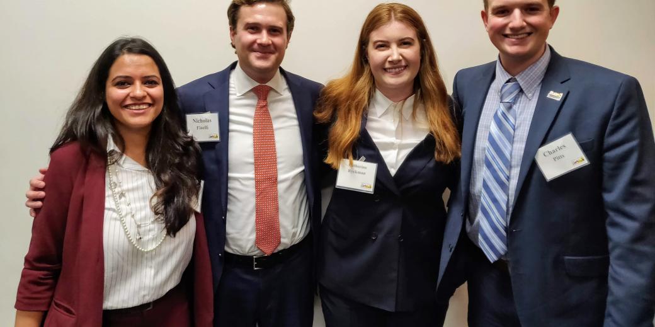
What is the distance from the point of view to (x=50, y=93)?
2.17m

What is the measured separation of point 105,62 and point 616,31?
2543 mm

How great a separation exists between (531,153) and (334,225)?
2.82 ft

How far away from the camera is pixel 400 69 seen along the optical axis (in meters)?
1.75

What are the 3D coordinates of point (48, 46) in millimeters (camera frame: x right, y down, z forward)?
(-1449, -608, 2111)

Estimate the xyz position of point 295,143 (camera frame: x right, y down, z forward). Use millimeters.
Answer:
(-146, -93, 1874)

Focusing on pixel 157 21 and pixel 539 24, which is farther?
pixel 157 21

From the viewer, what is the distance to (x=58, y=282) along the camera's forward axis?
57.6 inches

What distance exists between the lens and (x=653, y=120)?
2342 mm

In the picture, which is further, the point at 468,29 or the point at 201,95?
the point at 468,29

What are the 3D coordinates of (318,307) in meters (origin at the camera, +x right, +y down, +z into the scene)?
(-0.05, 0.85, 2.42)

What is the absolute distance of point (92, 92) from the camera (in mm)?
1470

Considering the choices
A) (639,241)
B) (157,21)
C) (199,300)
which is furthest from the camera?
(157,21)

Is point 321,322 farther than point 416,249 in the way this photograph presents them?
Yes

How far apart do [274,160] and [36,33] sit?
57.5 inches

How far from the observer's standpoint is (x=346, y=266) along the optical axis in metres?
1.81

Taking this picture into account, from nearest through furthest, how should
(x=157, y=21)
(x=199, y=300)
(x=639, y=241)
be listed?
(x=639, y=241) → (x=199, y=300) → (x=157, y=21)

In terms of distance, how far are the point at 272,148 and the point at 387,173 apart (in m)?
0.52

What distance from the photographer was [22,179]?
7.36 ft

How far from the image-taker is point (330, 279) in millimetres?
1849

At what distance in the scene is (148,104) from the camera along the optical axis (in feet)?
4.90

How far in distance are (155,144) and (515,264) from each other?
4.68ft

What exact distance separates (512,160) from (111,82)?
1485 millimetres
